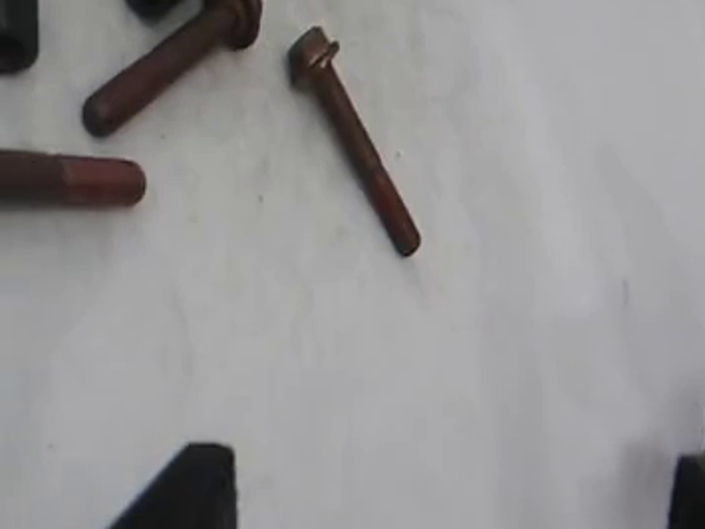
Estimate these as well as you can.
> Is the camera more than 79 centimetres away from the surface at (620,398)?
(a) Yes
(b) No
(b)
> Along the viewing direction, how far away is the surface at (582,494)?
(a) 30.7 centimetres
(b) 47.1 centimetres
(a)
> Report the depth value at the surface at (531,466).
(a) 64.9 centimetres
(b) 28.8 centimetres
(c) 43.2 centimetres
(b)
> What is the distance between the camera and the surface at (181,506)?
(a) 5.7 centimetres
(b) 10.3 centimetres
(b)
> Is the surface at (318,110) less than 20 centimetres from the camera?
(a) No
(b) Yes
(a)
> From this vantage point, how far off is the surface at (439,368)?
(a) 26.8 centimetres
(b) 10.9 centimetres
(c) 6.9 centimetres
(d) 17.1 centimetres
(a)
